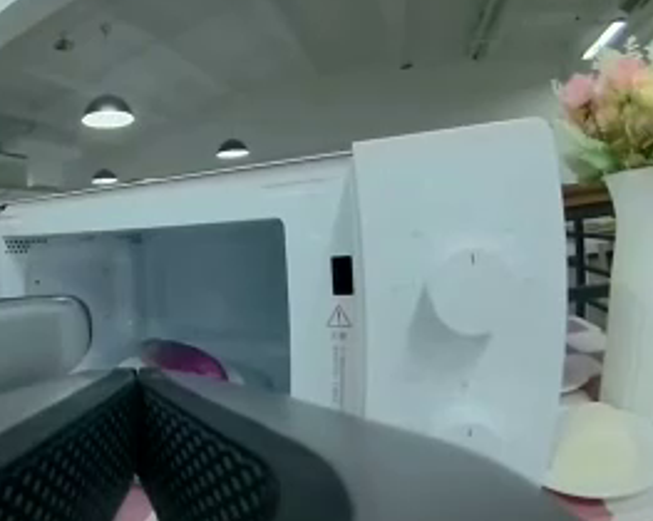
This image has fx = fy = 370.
Query: What's the camera-distance offset of pixel column 358, row 152 beyond pixel column 242, row 437? In mm, please.
Result: 111 mm.
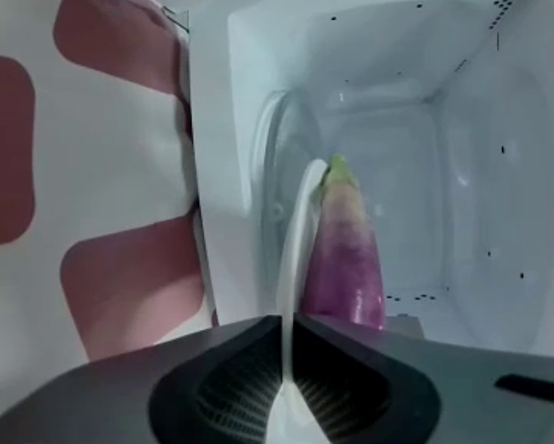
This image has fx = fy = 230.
Query: What's the camera-distance offset of pixel column 392, row 28 beyond pixel column 109, row 223? In mm, please.
Result: 49 mm.
